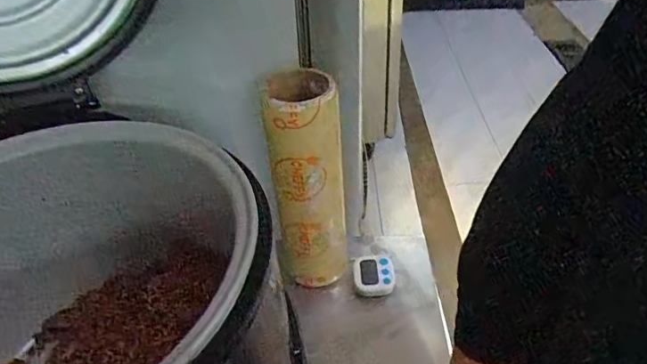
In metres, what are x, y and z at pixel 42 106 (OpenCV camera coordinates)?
(-0.307, -0.083, 0.556)

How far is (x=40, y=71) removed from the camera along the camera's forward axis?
53.6 cm

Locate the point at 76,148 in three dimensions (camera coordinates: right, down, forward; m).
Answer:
(-0.252, -0.034, 0.518)

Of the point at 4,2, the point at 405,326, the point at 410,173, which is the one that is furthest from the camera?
the point at 410,173

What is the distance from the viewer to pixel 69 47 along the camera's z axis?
1.786 feet

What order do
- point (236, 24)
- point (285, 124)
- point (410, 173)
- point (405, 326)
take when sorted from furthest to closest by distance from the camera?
point (410, 173) > point (405, 326) > point (285, 124) > point (236, 24)

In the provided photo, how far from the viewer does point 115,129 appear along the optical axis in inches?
20.32

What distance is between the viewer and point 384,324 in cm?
68.9

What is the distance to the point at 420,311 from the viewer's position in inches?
27.98

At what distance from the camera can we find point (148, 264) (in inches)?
24.82

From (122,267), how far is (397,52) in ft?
4.185

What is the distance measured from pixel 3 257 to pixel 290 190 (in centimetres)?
33.3

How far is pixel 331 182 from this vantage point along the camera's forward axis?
25.28 inches

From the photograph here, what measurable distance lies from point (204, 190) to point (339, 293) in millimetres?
281

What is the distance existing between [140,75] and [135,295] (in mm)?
270

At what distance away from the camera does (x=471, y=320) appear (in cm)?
43.3

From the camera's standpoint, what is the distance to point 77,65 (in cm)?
55.9

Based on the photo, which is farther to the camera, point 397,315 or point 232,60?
point 397,315

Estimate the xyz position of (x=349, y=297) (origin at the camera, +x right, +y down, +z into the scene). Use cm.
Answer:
(3.8, 16.9, 73.0)

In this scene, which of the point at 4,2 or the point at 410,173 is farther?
the point at 410,173

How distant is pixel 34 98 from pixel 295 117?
0.280 m

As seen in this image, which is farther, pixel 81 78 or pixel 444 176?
pixel 444 176

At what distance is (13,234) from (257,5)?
0.369 m
